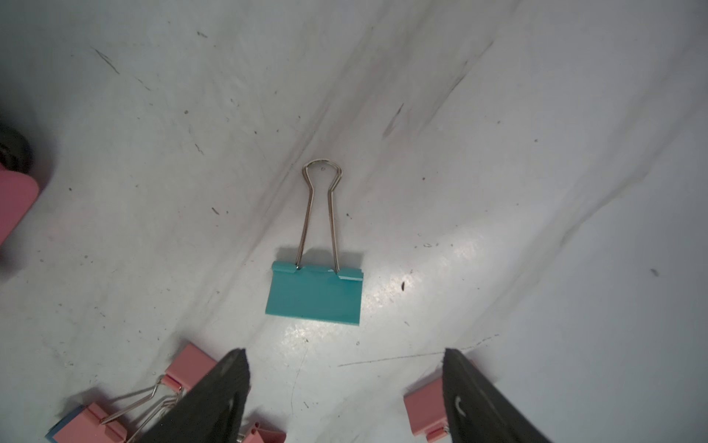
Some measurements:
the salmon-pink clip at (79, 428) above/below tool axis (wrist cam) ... 0.099 m down.
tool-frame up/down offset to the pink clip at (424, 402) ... 0.068 m down.
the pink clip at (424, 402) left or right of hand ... Right.
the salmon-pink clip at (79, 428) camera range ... 0.163 m.
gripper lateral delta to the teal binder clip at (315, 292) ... 0.017 m to the left.
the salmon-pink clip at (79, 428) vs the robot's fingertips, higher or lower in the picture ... Lower.
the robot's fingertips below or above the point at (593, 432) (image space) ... Above.
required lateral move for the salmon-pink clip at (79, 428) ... Left.
